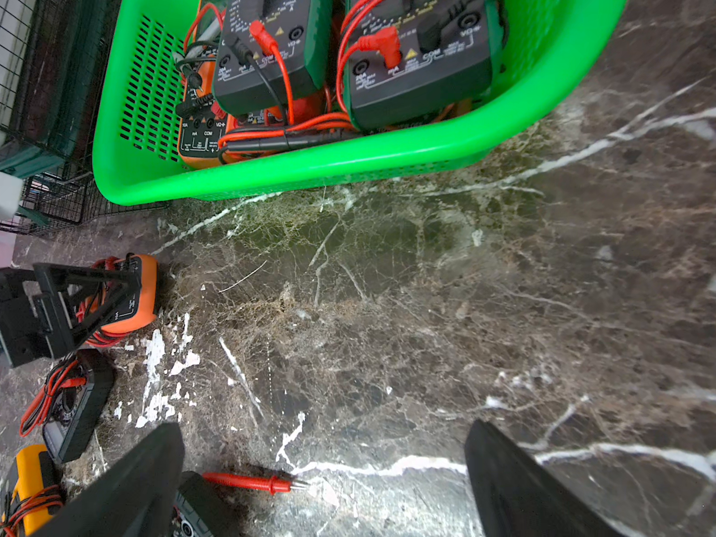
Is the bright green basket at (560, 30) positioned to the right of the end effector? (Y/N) Y.
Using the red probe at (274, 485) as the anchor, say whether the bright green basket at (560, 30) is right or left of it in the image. Right.
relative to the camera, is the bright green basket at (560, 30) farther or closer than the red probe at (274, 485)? Closer.
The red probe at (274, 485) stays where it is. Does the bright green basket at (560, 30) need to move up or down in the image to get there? Down.
